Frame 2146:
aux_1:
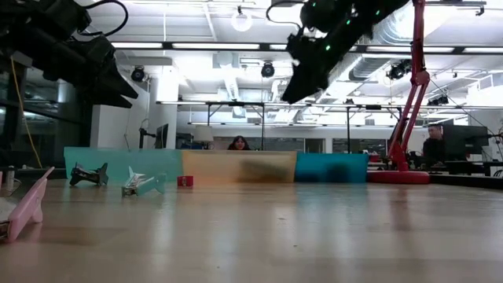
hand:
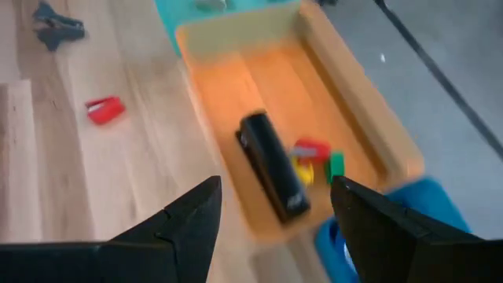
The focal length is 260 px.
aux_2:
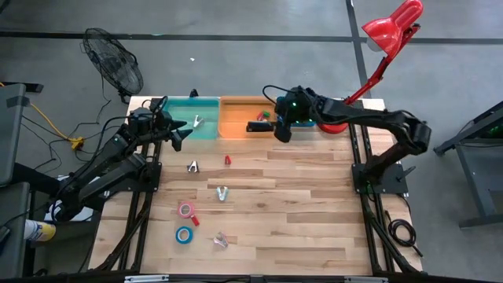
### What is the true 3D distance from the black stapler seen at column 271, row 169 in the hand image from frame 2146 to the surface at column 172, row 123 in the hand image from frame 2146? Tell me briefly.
That's roughly 0.141 metres.

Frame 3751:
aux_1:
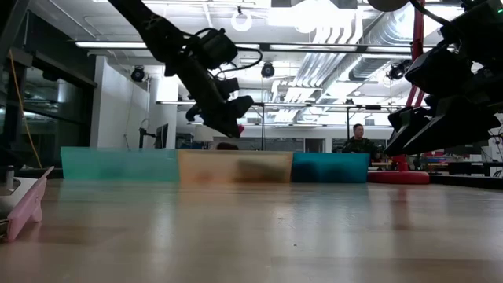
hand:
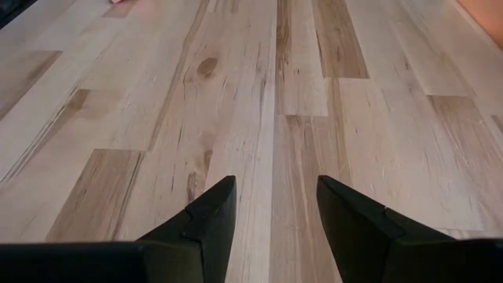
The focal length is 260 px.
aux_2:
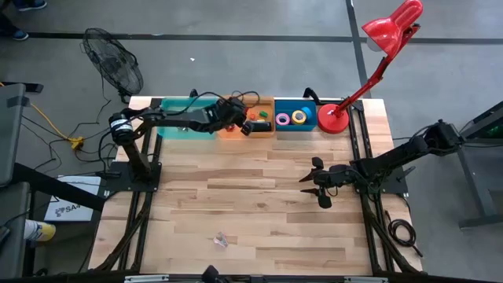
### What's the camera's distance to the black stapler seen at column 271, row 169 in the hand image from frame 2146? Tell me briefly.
Close to 0.252 metres.

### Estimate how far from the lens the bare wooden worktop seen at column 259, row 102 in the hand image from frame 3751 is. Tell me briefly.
Depth: 0.218 metres.

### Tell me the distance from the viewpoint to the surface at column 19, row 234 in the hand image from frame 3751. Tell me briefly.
About 0.152 metres from the camera.

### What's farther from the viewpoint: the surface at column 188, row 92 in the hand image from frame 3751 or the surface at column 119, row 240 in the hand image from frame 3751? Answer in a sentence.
The more distant is the surface at column 188, row 92 in the hand image from frame 3751.

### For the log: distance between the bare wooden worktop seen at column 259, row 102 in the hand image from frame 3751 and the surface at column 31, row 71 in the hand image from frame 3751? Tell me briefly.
0.223 metres

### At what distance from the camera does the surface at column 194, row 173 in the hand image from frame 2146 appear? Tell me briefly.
Close to 0.289 metres.

